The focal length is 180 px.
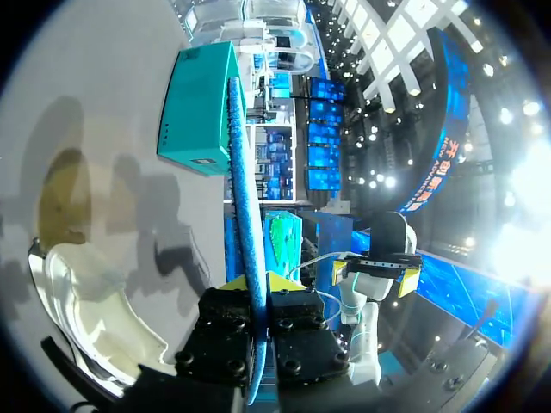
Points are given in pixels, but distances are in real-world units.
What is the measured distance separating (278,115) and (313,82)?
199.3cm

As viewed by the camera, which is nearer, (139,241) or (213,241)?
(139,241)

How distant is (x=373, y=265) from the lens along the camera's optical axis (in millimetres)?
239

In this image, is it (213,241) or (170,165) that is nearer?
(170,165)

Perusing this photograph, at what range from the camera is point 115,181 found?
19.9 cm

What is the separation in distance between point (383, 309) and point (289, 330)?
555.0 cm

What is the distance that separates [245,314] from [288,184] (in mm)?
6202

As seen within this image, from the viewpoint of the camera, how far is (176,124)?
0.31 metres

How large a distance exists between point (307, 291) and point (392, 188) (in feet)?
16.81

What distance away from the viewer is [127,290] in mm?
206

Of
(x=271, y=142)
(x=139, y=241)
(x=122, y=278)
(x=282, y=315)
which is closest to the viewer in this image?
(x=282, y=315)

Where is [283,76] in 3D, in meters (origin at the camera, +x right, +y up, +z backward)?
(0.495, 4.707, -5.373)

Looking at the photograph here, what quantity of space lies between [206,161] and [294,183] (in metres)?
5.81

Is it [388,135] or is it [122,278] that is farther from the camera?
[388,135]

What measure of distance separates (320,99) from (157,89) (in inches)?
271.43

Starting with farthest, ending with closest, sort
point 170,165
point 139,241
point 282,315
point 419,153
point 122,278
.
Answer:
point 419,153 > point 170,165 > point 139,241 > point 122,278 > point 282,315

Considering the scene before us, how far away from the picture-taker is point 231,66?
0.40 m

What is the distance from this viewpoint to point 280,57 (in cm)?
440.5

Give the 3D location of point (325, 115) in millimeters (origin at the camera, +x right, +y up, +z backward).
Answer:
(1984, 3264, -5801)

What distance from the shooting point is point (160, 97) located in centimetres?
28.4

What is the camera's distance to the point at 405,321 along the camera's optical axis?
2835mm

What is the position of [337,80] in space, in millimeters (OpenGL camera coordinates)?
(2564, 4810, -5414)

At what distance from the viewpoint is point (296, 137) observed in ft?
19.66
